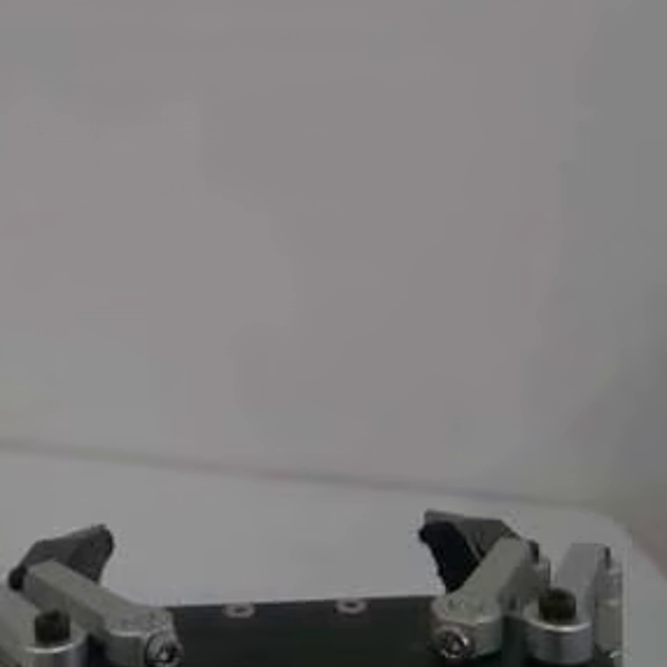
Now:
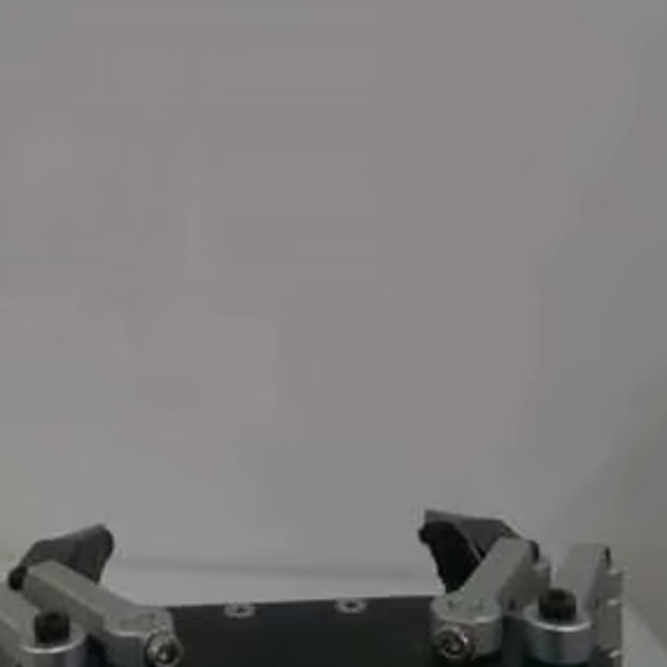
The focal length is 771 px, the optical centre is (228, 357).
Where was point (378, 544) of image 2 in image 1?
[363, 446]
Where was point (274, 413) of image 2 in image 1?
[260, 296]
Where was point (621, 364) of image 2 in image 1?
[643, 264]
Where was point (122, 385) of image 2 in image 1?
[96, 255]
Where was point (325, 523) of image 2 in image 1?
[307, 420]
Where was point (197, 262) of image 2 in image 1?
[186, 119]
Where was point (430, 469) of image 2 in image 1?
[425, 368]
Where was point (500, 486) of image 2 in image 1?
[499, 390]
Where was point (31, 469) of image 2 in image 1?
out of view
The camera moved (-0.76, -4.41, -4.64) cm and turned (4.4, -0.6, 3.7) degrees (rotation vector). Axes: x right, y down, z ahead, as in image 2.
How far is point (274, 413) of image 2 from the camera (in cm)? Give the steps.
Match in image 1: (260, 296)
Lens distortion: small
Without the rotation = (260, 296) rotated by (-4.4, 0.6, -3.7) degrees = (266, 353)
Parallax in y = 353 - 413 = -60 px
Pixels from centre = 353 - 357 = -4 px
Depth = (focal length * move down - pixels from centre * move ahead) / parallax = (771 * (-4.41) - (-4) * (-4.64)) / (-60) = (-3400.11 - 18.56) / (-60) = -3418.67 / (-60) = 57.0 cm
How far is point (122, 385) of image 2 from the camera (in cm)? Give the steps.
Match in image 1: (96, 255)
Lens distortion: small
Without the rotation = (96, 255) rotated by (-4.4, 0.6, -3.7) degrees = (101, 323)
Parallax in y = 323 - 385 = -62 px
Pixels from centre = 323 - 357 = -34 px
Depth = (focal length * move down - pixels from centre * move ahead) / parallax = (771 * (-4.41) - (-34) * (-4.64)) / (-62) = (-3400.11 - 157.76) / (-62) = -3557.87 / (-62) = 57.4 cm
